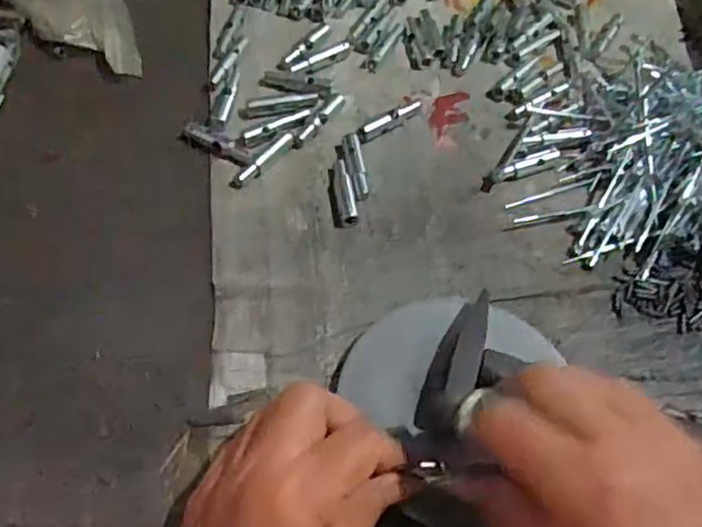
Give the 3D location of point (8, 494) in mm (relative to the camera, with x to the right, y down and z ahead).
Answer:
(-164, 110, 326)

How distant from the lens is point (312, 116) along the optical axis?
18.69 inches

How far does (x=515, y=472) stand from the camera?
0.264m

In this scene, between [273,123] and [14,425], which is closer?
[14,425]

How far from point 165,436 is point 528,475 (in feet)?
0.594

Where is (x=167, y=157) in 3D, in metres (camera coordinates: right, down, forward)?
(-0.123, -0.071, 0.456)

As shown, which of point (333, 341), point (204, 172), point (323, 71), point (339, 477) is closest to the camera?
point (339, 477)

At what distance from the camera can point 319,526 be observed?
10.53 inches

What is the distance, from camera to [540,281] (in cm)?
41.2

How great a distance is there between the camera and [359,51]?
52.2 cm

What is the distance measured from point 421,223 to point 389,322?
0.081 meters

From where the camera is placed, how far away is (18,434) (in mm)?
341

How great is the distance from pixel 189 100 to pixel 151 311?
178 mm

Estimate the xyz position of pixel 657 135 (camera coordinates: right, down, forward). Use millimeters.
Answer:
(204, -85, 454)

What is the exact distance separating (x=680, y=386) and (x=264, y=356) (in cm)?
23.1

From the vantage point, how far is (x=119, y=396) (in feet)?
1.155

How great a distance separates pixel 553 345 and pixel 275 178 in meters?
0.204

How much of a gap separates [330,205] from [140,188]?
123 millimetres

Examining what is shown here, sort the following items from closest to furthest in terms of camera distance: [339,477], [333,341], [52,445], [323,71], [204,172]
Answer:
[339,477] → [52,445] → [333,341] → [204,172] → [323,71]

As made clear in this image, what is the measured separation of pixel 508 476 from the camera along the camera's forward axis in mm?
265

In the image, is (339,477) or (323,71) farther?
(323,71)

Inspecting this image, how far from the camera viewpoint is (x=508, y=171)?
0.454 metres
